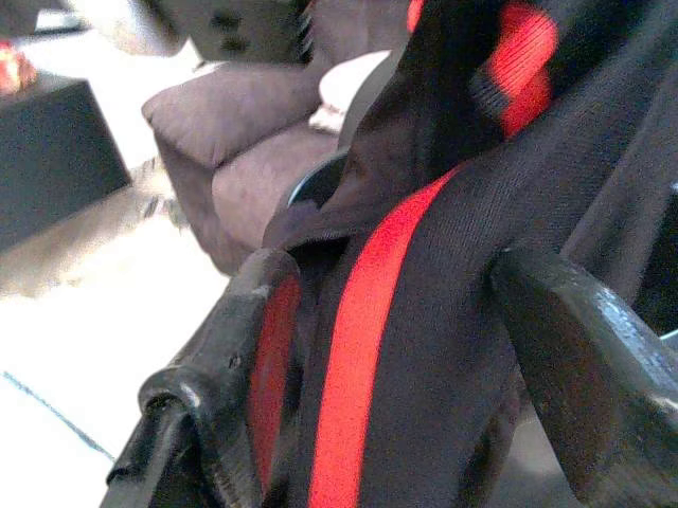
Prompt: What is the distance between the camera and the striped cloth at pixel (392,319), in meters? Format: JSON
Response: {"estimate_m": 0.095}

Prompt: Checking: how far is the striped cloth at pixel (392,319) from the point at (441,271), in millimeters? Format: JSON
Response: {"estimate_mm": 15}

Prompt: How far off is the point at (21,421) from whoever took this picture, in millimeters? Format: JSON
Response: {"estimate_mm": 930}

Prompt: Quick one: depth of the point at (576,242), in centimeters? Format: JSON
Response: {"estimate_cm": 11.0}

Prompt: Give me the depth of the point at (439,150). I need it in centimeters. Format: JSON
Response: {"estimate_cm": 12.0}

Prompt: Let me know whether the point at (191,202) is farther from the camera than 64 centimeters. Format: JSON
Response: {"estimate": true}

